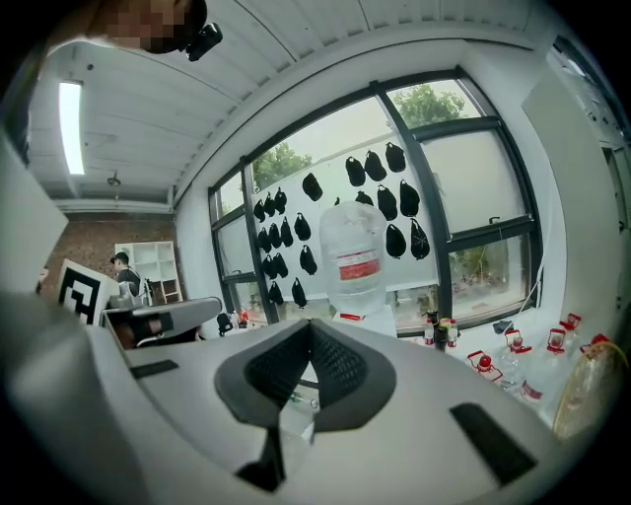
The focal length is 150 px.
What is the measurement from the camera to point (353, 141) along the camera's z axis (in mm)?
1098

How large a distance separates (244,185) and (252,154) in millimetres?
434

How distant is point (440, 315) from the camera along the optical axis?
2.730 ft

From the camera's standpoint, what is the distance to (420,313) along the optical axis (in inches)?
39.42

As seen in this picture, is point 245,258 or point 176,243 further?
point 176,243

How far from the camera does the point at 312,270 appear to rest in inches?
53.96

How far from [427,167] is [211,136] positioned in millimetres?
2294

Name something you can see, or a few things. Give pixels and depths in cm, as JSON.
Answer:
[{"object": "bottle", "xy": [354, 259], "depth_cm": 56.4}]

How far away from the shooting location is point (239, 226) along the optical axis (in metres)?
1.768

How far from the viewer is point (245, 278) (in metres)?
1.740

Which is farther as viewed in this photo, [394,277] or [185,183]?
[185,183]

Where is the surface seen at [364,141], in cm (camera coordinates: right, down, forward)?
(40.9, -89.6, 105.2)

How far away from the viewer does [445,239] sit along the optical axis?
0.808 m

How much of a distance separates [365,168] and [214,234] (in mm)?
2198

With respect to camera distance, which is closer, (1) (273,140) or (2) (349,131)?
(2) (349,131)

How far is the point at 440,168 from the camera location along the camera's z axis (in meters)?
0.797

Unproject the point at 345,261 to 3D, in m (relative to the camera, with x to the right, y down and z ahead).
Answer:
(0.118, 0.052, 0.573)

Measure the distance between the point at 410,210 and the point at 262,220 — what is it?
1.423m
